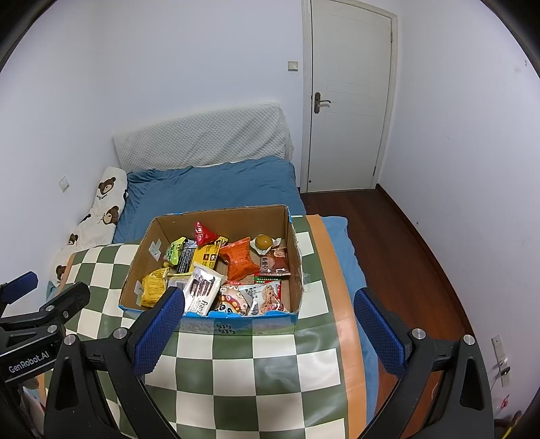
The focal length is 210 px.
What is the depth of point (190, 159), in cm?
162.3
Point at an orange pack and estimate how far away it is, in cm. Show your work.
Location: (238, 258)
Edges: (233, 242), (245, 277)
Size in pixels = sqrt((245 - 233)**2 + (277 - 242)**2) = 37 px
True size ~ 8.5 cm
Distance from the camera = focal length * true size / size in pixels = 210 * 8.5 / 37 = 48.2 cm
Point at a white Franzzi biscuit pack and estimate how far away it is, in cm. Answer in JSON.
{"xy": [203, 292], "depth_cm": 37.3}
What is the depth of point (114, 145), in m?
1.408
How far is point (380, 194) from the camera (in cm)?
210.4
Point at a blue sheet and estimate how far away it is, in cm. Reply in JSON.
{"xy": [209, 189], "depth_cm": 136.9}
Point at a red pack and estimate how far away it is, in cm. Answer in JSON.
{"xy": [204, 233], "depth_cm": 47.7}
